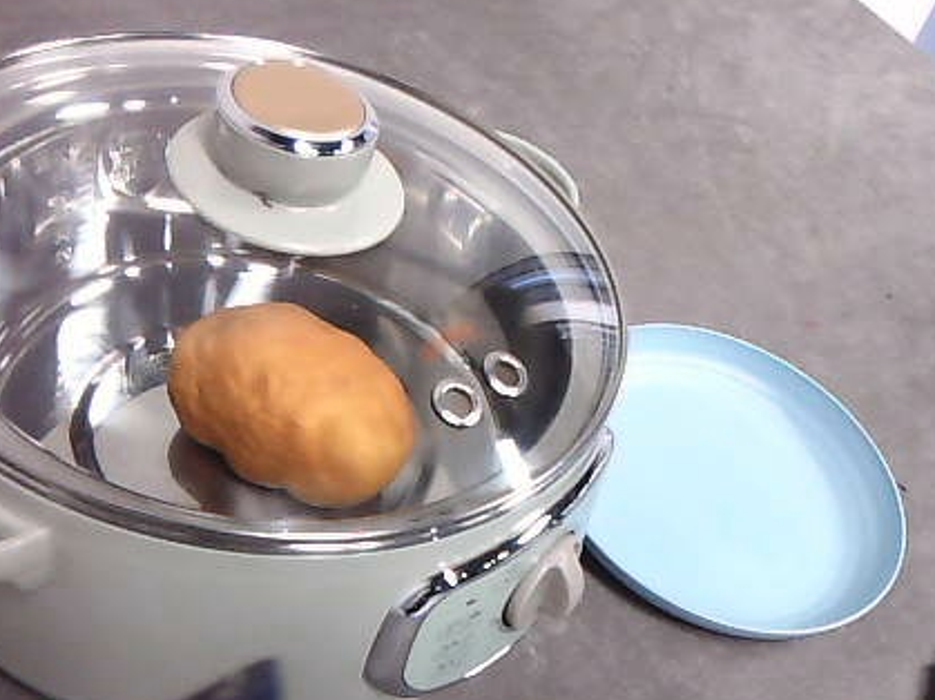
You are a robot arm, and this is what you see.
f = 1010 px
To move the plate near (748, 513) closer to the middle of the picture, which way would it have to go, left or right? left
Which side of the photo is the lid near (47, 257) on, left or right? left
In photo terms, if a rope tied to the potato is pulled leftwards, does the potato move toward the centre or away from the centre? away from the centre
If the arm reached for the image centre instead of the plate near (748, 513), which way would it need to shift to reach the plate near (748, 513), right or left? right
